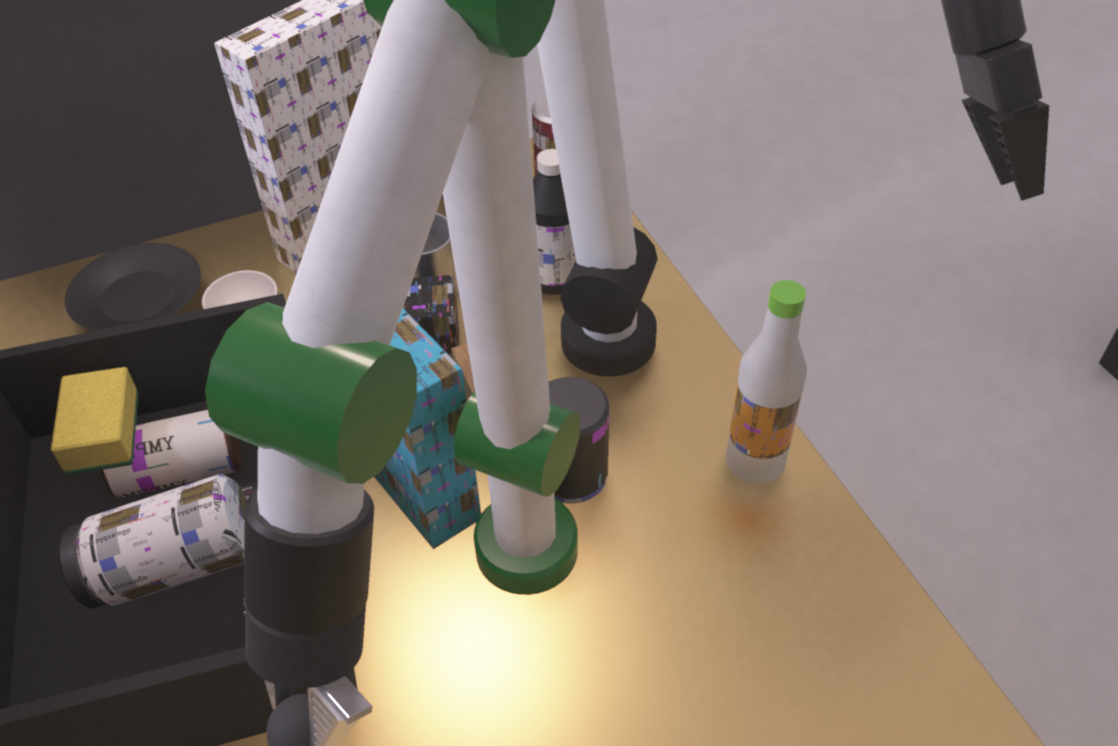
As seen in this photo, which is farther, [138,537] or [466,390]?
[466,390]

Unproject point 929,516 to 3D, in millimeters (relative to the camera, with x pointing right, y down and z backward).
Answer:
(709, 275, -1976)

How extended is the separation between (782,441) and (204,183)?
103.3 centimetres

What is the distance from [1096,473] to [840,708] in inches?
56.54

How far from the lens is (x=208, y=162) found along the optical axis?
1.565 metres

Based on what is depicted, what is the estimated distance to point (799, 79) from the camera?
9.878 ft

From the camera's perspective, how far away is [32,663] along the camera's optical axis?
35.61 inches

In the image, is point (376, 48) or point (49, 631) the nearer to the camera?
point (376, 48)

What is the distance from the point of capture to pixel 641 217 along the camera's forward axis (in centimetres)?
259.8

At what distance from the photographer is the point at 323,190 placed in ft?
3.906

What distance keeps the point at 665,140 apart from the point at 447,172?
2.371m

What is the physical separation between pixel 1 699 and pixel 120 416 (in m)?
0.258

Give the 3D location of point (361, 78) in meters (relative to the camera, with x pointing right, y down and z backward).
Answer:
(-0.220, -0.328, -1.150)

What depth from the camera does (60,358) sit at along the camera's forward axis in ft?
3.324

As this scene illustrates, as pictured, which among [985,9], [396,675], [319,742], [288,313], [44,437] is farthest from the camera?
[44,437]

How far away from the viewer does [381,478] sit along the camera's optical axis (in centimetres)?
101.3

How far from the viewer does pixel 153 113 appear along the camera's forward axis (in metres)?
1.478
